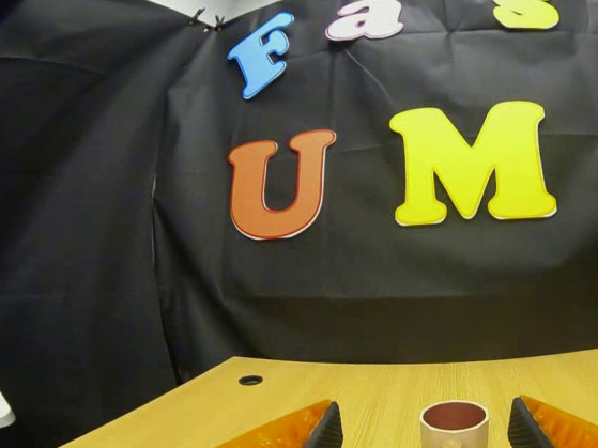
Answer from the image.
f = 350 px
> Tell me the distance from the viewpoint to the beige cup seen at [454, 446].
Estimated at 8.6in.
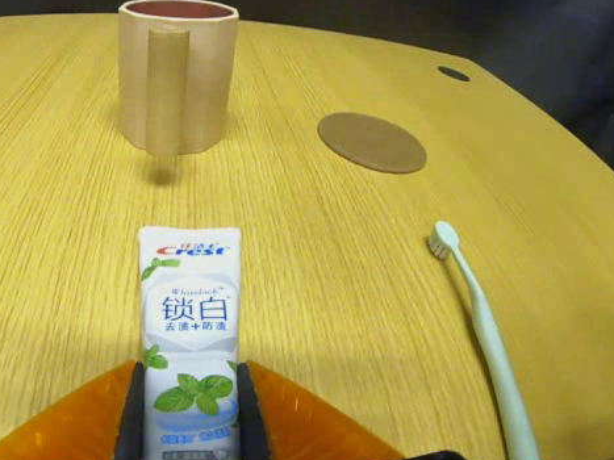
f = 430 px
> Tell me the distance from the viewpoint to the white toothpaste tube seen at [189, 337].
Estimated at 5.2in.
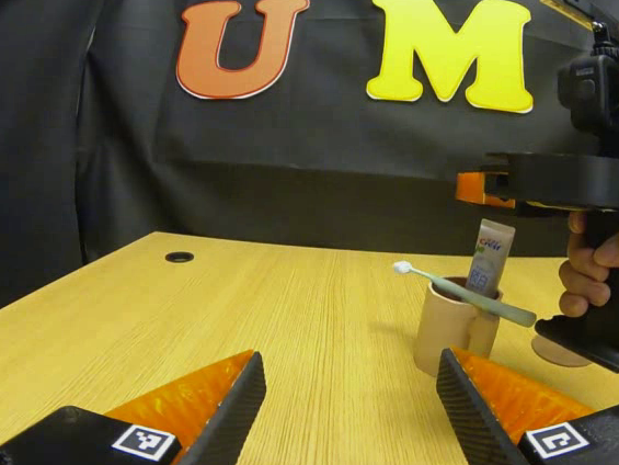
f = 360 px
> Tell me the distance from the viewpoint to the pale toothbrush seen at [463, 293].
Estimated at 11.0in.
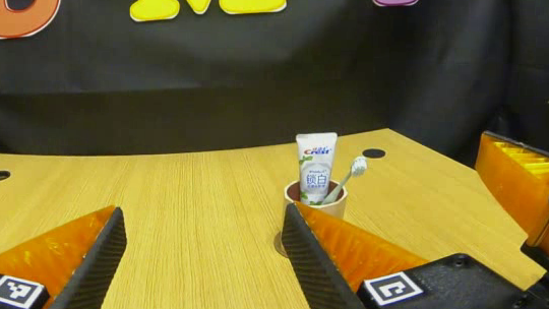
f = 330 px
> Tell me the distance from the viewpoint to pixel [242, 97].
Estimated at 23.6in.
